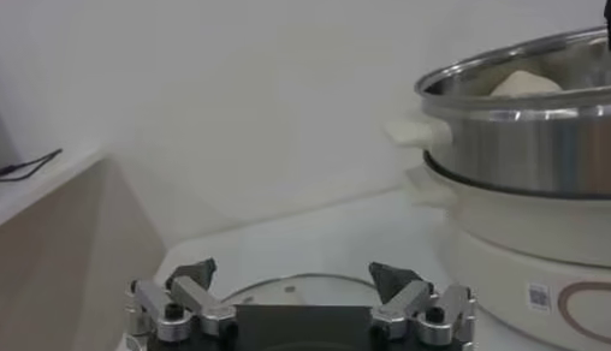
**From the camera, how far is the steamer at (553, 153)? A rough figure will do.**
27 cm.

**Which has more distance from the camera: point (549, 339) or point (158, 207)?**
Point (158, 207).

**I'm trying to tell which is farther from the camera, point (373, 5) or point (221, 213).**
Point (221, 213).

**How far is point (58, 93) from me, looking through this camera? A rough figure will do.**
64 cm.

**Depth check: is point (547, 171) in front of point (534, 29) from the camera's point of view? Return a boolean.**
True

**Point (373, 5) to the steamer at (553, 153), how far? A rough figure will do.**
42 cm.

